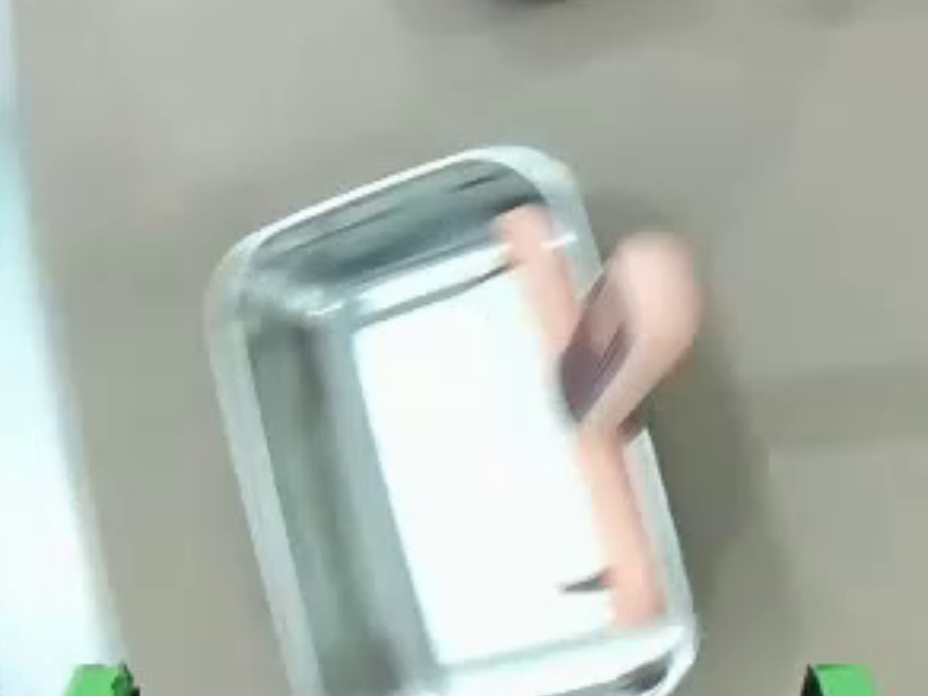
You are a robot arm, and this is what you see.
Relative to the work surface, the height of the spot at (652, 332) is 16 cm.
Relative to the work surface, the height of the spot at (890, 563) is 0 cm.
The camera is 38 cm above the work surface.
